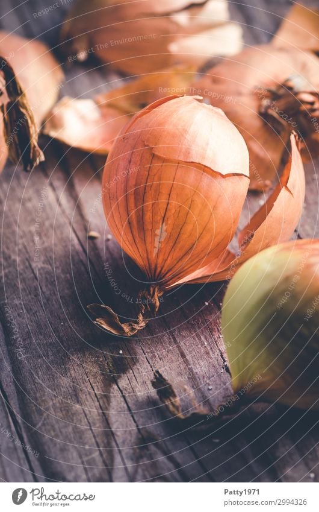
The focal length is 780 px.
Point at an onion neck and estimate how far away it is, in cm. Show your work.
Location: (133, 326)
Endpoints: (98, 325), (159, 301)
Apparent size = sqrt((159 - 98)^2 + (325 - 301)^2) = 66 px
Actual size: about 2.7 cm
Depth = focal length * actual size / apparent size = 780 * 2.7 / 66 = 31.9 cm
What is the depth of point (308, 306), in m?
0.283
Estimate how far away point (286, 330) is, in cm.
29.0
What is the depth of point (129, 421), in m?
0.308
